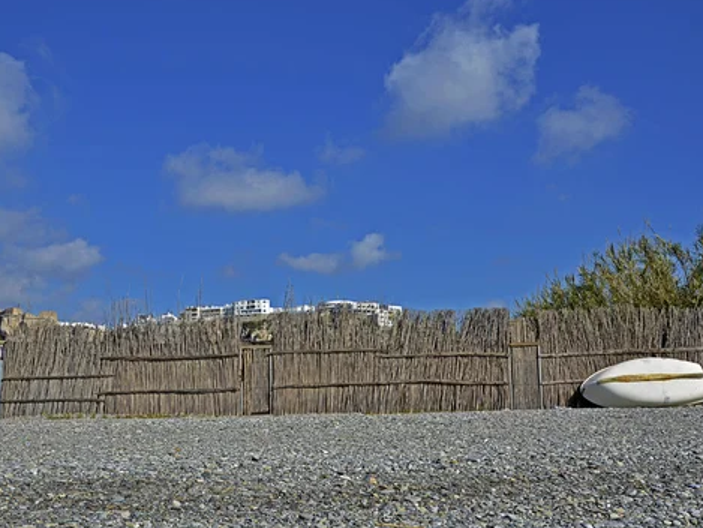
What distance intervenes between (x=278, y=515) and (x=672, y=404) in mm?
8890

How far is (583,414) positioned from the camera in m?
10.6

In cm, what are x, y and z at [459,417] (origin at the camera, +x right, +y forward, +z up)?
(131, 1035, -188)

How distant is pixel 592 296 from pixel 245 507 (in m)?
12.2

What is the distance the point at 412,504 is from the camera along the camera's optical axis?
4.99 m

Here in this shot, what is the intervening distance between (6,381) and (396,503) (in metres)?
8.82

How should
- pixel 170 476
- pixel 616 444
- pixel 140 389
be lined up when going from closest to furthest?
1. pixel 170 476
2. pixel 616 444
3. pixel 140 389

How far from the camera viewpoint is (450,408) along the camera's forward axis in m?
11.8

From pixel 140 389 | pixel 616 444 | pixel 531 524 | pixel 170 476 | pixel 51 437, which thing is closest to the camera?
pixel 531 524

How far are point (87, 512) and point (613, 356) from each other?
9092 mm

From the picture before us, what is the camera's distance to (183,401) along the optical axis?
11.9 m

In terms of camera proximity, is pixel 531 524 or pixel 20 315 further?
pixel 20 315

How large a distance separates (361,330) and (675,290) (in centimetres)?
579

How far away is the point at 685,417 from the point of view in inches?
395

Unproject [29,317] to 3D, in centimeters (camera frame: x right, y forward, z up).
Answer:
(-511, 1326, -84)

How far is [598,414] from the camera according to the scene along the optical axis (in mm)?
10543

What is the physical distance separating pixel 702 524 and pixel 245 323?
8.65 m

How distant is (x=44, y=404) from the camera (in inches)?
473

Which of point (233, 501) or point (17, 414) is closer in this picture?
point (233, 501)

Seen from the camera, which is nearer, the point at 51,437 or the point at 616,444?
the point at 616,444

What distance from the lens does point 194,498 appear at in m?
5.21

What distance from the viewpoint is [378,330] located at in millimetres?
11906

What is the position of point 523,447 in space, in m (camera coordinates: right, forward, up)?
(1.47, 7.25, -1.57)
